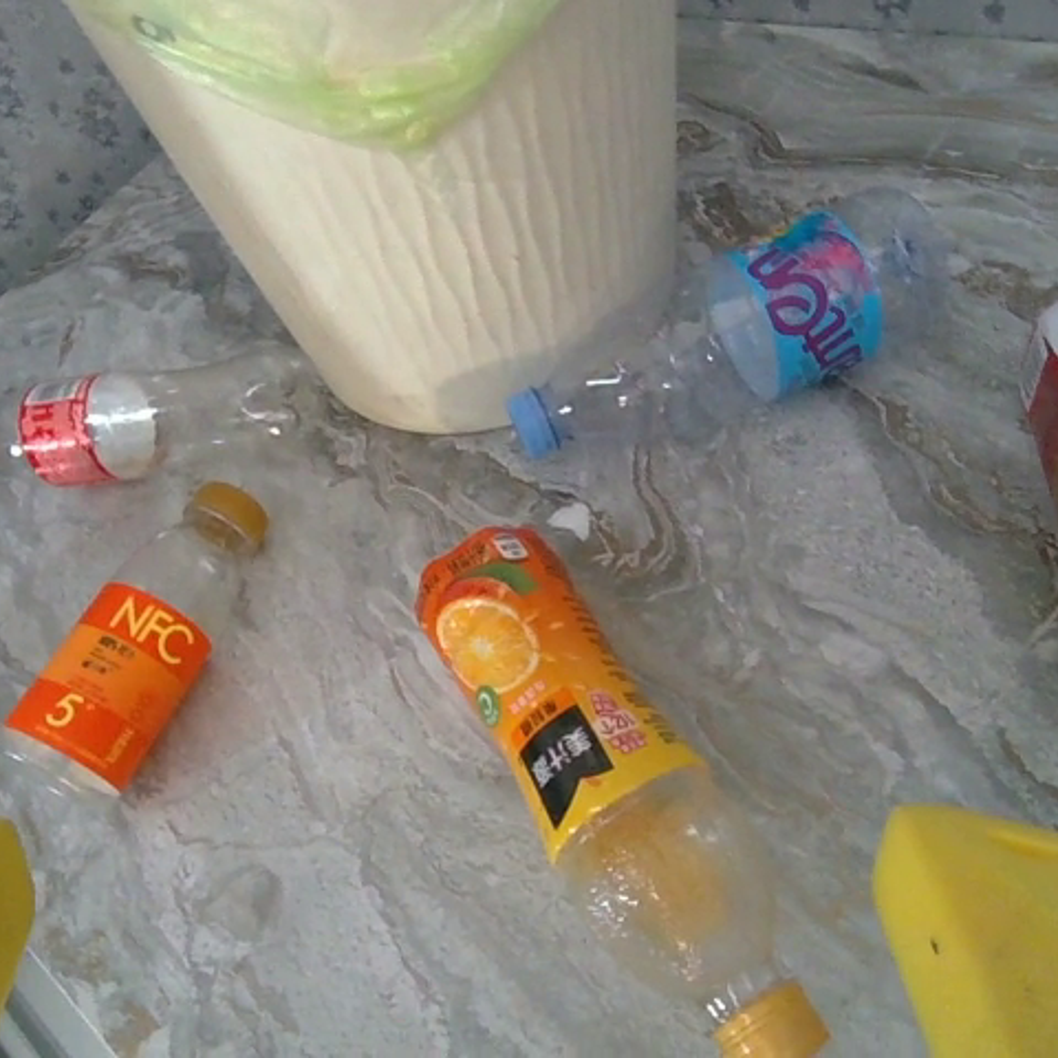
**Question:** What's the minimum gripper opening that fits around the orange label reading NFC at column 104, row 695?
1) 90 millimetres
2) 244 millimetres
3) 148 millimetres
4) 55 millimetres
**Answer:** 4) 55 millimetres

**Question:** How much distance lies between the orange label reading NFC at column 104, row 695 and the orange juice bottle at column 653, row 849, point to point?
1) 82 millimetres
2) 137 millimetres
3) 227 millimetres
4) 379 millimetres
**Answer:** 3) 227 millimetres

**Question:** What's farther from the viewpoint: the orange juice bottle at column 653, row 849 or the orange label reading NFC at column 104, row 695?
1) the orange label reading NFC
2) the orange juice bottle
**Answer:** 1) the orange label reading NFC

